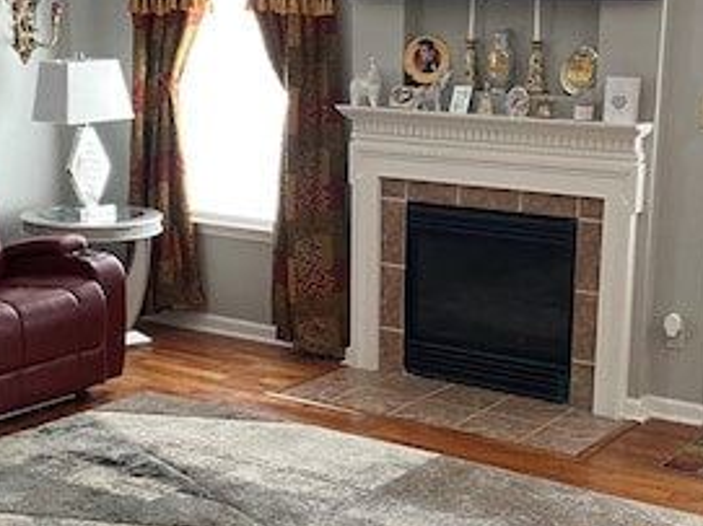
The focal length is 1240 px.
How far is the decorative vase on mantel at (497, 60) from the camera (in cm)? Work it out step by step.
Endpoints: (498, 30), (498, 92)
Actual span ~ 25.6 cm
Span in pixels = 92 - 30 = 62 px
Distance from the camera = focal length * actual span / span in pixels = 1240 * 25.6 / 62 = 512.0 cm
